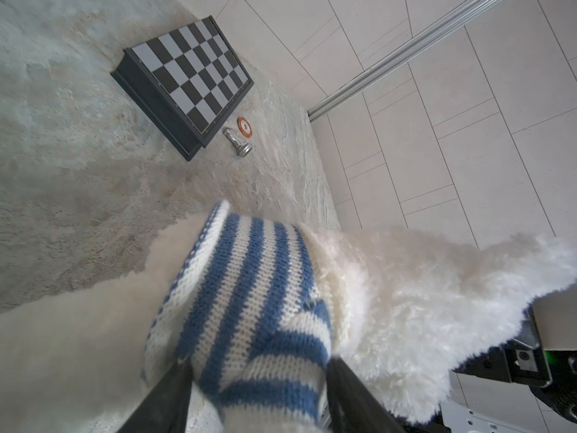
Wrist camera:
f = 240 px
What is the distance between the camera and the bear seen at <411, 300>? No need to be exact. Tell me briefly. The camera is 128 millimetres from the bear seen at <411, 300>.
Need the closer of the point at <527, 375> and the chessboard seen at <186, 74> to the camera. Tell me briefly. Should be the point at <527, 375>.
Depth reading at the point at <316, 105>? No need to be exact. Tell me briefly. Looks like 888 millimetres.
The point at <157, 38> or the point at <276, 180>: which one is nearer the camera? Tell me briefly. The point at <157, 38> is closer.
What's the distance to the point at <49, 85> from the camera position? No need to be exact. Tell me briefly. Approximately 210 millimetres.
I want to know how far the point at <351, 409> is from the camera. No need to be exact. Tell me briefly. The camera is 70 millimetres from the point at <351, 409>.
